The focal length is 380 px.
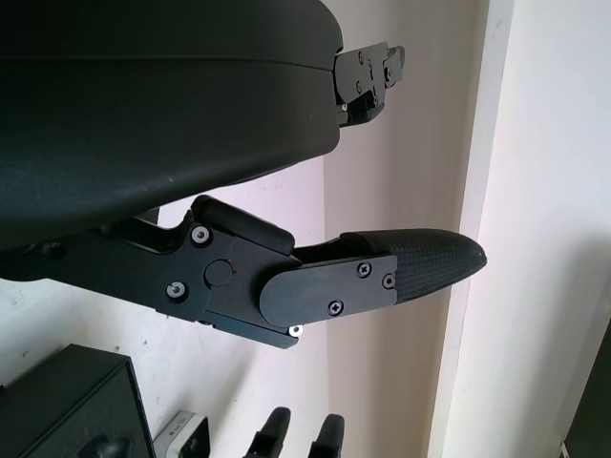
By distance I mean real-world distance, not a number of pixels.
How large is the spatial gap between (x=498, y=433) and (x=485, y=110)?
1.784ft

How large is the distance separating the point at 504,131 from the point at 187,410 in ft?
1.363

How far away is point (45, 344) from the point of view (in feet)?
0.509

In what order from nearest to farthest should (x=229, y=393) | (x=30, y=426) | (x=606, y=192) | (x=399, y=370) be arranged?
(x=30, y=426) → (x=229, y=393) → (x=606, y=192) → (x=399, y=370)

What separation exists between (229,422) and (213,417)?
0.112ft

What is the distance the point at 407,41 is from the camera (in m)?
0.405

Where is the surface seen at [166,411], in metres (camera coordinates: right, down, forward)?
(-0.088, 0.119, 0.238)

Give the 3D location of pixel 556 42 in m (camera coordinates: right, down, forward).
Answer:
(0.252, -0.184, 0.372)

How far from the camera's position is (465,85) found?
0.405 m

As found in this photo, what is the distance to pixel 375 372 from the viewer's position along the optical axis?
2.056ft

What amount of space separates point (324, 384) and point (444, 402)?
195 mm

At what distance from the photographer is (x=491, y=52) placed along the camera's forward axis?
355 millimetres

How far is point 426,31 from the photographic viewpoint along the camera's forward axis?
0.395 m

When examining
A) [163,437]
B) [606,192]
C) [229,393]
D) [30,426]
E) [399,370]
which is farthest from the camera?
[399,370]

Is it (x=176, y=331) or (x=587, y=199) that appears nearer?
(x=176, y=331)

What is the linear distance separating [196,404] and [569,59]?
1.543ft

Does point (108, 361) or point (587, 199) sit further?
point (587, 199)

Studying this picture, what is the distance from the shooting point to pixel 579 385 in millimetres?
548

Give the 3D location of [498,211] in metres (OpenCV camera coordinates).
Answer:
(0.238, -0.017, 0.456)

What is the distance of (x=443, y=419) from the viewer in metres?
0.576

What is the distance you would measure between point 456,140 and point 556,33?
5.28 inches

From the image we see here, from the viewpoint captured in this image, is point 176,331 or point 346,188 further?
point 346,188

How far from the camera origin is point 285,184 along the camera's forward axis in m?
0.384
